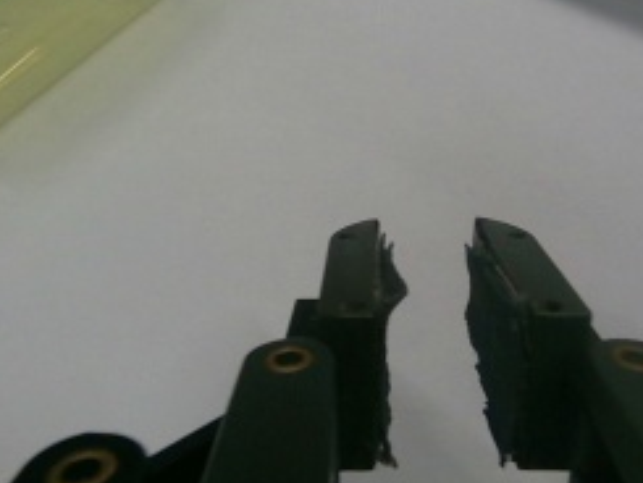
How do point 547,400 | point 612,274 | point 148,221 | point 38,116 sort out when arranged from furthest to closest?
point 38,116, point 148,221, point 612,274, point 547,400

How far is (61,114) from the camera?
222 mm

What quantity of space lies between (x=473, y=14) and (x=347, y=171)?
9.7cm

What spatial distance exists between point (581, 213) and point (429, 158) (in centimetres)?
5.2

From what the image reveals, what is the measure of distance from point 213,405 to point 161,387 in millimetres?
16

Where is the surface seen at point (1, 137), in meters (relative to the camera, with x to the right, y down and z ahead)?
(-0.115, -0.038, 0.218)

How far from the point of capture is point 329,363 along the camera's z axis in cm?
7.1

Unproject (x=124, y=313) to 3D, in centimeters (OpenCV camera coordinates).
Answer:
(-5.6, 2.1, 17.0)

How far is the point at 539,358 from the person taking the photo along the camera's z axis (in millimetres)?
72

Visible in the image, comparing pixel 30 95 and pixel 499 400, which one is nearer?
pixel 499 400

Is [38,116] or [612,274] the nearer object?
[612,274]

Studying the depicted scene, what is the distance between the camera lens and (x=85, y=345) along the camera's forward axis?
16.6 centimetres

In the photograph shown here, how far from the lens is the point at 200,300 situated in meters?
0.169

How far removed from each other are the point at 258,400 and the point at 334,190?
127mm

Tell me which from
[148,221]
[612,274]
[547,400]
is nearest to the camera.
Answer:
[547,400]

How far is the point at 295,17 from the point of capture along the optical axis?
24.1cm

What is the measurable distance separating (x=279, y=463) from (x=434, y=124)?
161 mm

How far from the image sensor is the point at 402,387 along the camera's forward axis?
14.7 cm

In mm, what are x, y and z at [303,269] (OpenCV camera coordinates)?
(-5, 8, 171)

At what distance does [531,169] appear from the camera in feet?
0.594

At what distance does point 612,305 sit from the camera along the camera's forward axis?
151 millimetres

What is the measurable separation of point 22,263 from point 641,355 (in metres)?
0.176
